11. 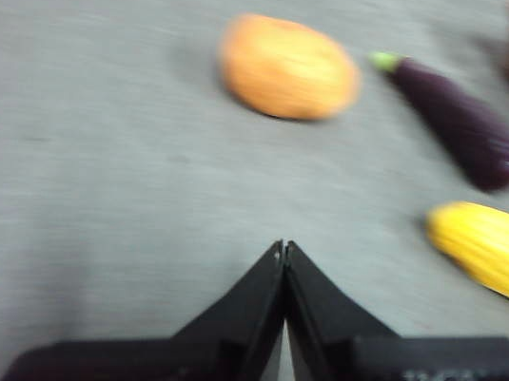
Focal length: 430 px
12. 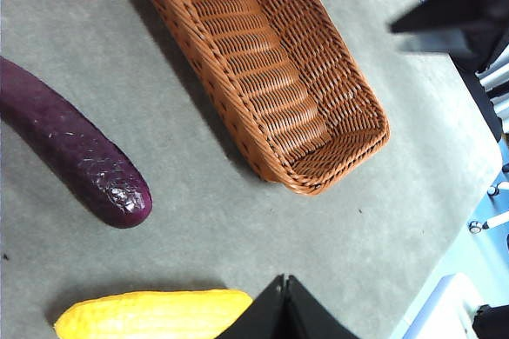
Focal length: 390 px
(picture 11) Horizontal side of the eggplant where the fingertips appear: left
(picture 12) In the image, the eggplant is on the left.
